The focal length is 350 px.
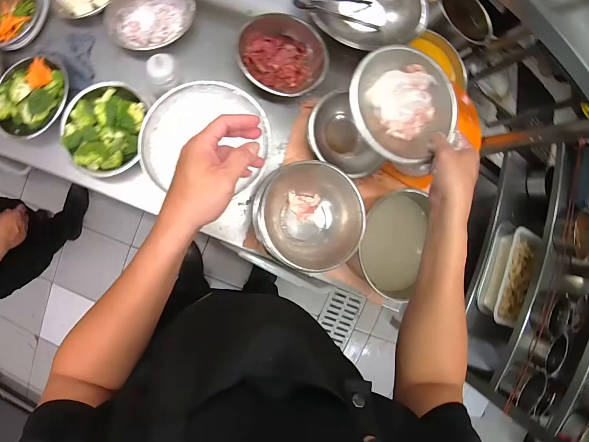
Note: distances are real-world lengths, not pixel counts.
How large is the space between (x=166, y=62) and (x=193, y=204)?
0.259 metres

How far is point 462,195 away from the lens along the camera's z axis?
1.328 ft

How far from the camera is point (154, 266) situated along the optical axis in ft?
1.057

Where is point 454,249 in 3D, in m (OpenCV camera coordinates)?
(0.210, 0.033, 0.415)

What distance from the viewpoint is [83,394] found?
27.4 centimetres

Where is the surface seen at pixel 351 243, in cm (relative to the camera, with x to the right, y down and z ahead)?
(10.0, 3.8, 59.6)

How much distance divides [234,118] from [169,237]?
145mm

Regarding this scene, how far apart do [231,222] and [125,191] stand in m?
0.216

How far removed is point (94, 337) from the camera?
318mm

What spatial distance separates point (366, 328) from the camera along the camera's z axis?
1.834 meters

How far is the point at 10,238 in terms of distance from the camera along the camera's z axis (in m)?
0.576

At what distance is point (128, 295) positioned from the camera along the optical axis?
0.323 meters

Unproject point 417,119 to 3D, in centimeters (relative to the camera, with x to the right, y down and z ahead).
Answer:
(18.7, -14.8, 47.8)

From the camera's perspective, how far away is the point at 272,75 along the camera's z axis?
0.636m

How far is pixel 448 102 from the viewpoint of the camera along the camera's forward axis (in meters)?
0.442
